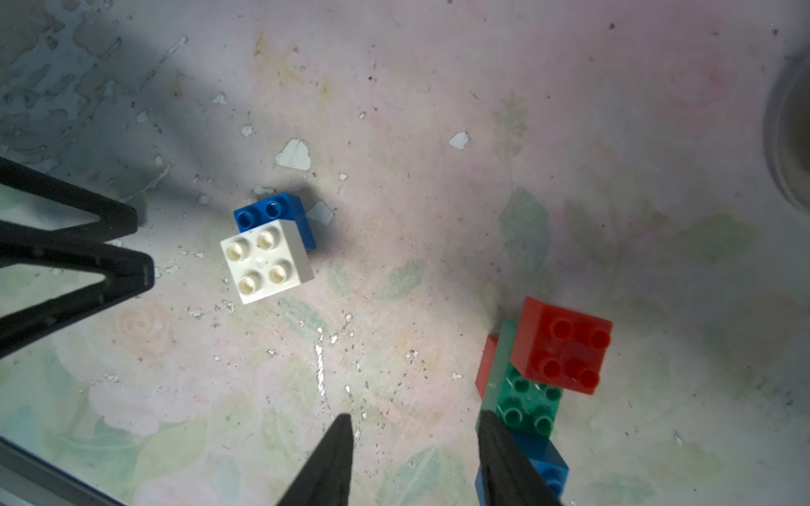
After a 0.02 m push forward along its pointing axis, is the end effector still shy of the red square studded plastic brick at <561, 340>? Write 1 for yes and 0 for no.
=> 1
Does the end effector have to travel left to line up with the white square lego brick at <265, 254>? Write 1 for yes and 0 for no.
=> 1
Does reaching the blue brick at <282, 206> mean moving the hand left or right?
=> left
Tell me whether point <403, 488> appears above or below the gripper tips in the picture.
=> below
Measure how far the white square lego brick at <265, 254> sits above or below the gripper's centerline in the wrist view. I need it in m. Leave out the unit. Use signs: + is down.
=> -0.025
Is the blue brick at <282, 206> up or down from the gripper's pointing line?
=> up
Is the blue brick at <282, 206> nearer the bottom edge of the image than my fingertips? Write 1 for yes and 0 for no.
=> 0
